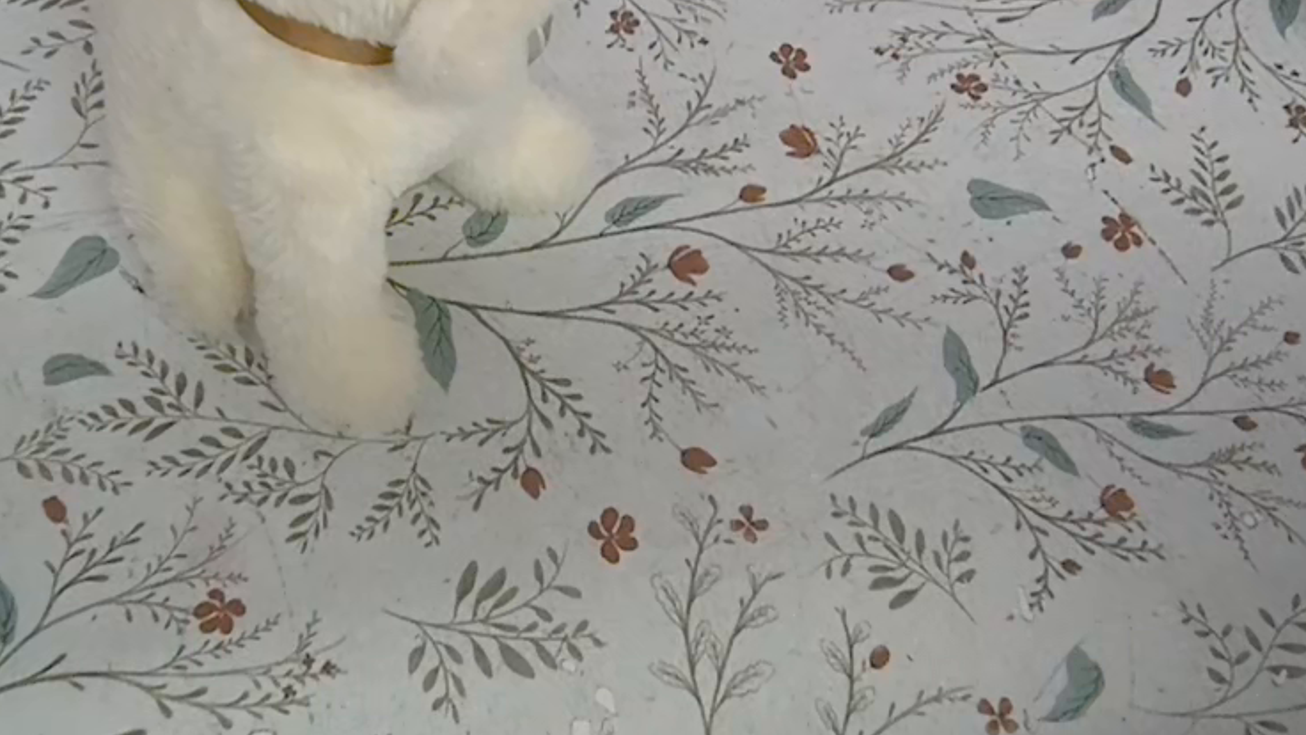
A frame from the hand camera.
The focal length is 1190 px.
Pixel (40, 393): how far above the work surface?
approximately 0.0cm

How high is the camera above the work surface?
approximately 36.0cm

